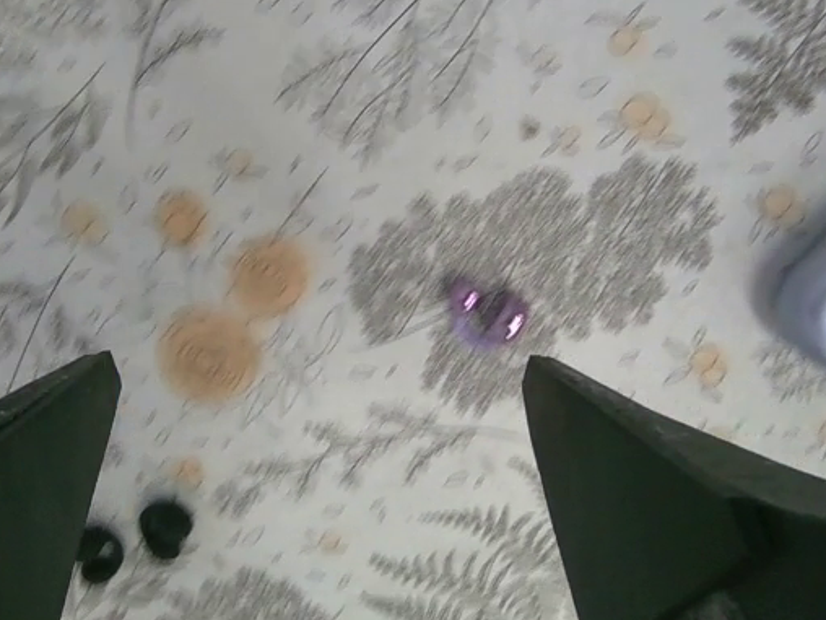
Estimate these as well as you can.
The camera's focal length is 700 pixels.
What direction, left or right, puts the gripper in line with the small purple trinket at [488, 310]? right
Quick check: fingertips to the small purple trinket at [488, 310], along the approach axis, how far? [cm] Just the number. 7.8
